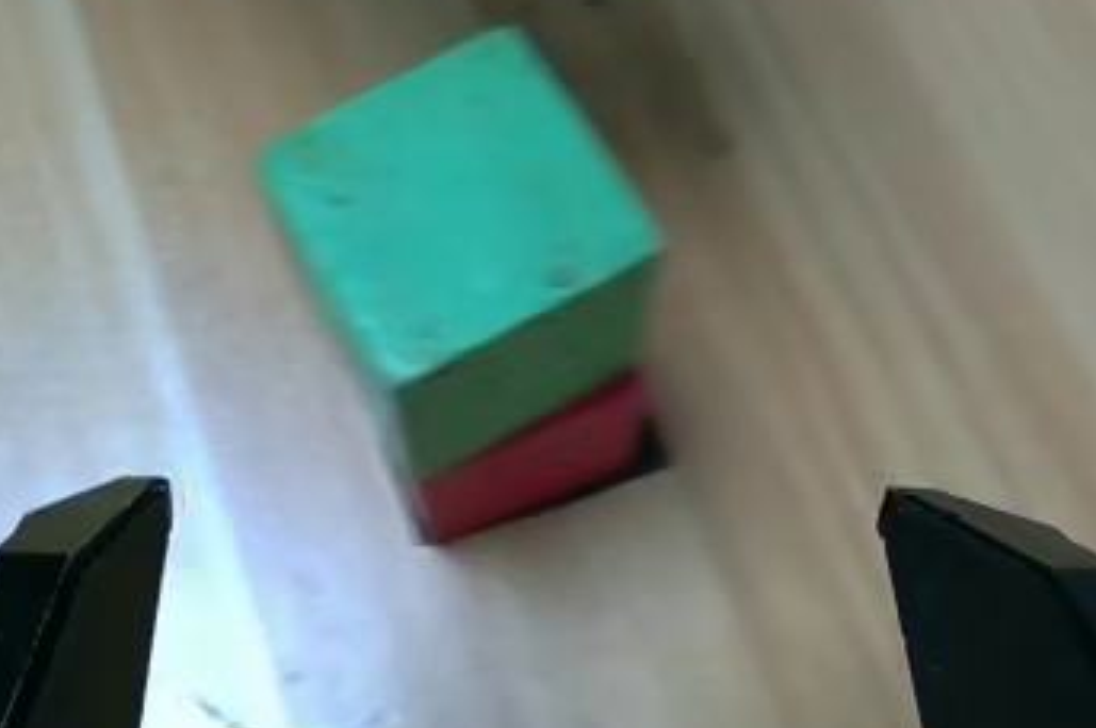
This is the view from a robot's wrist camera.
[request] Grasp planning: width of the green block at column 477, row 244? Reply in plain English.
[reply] About 1.8 inches across.
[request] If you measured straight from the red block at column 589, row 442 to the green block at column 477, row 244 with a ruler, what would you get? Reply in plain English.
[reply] About 2.2 inches apart.
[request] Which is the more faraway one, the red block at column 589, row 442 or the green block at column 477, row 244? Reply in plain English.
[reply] The red block, by depth.
